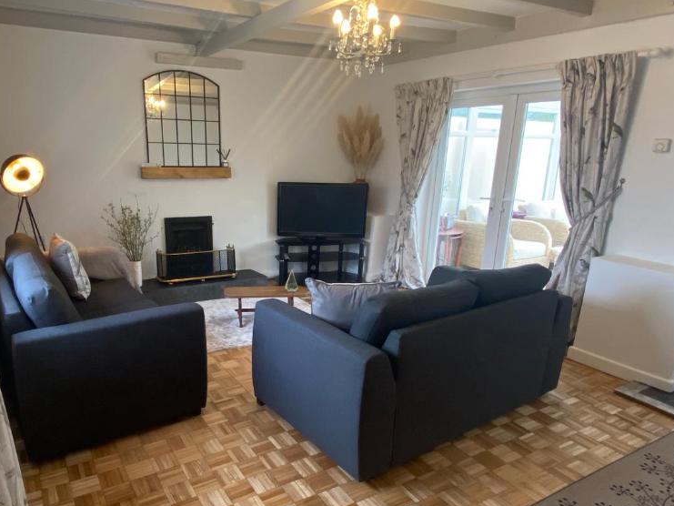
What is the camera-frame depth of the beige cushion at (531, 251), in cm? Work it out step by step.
Edges: (512, 249), (546, 250)
True size parallel to the image plane: about 31.5 cm
Size in pixels = sqrt((546 - 512)^2 + (250 - 249)^2) = 34 px
Focal length: about 470 px
Depth = focal length * true size / size in pixels = 470 * 31.5 / 34 = 435.4 cm
